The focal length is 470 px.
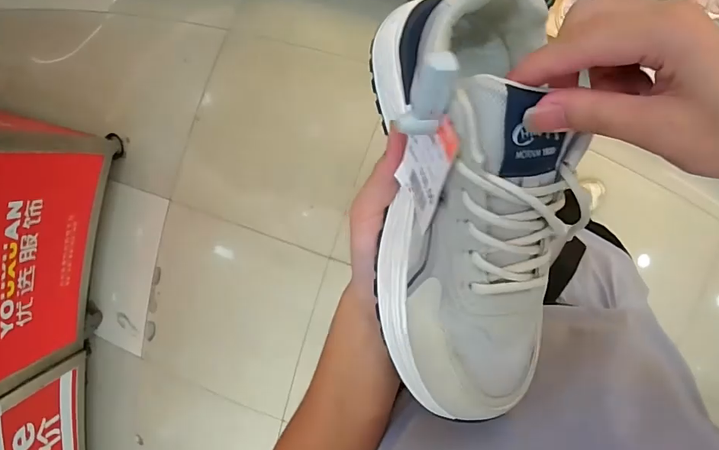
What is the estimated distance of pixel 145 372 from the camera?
158.3 centimetres

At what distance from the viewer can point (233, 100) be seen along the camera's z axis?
4.762 ft

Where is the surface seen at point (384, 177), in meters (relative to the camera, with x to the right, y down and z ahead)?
(0.014, -0.028, 0.277)

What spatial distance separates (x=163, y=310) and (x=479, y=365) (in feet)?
5.096

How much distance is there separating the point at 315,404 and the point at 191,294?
135.1cm

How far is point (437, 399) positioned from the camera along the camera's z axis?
0.798 ft

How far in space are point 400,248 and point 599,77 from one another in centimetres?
14.4

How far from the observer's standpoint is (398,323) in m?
0.261

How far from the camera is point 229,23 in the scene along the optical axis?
1486 mm

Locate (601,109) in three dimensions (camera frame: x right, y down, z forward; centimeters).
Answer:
(9.3, -5.0, 16.6)

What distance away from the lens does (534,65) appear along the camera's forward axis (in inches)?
7.04

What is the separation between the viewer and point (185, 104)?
1522 mm

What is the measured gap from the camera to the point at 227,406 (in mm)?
1753

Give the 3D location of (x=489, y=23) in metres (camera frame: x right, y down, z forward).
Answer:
(0.078, -0.135, 0.278)

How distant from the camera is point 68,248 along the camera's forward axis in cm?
131.8

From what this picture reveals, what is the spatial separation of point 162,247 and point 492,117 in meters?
1.571

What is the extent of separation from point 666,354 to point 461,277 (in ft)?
0.702
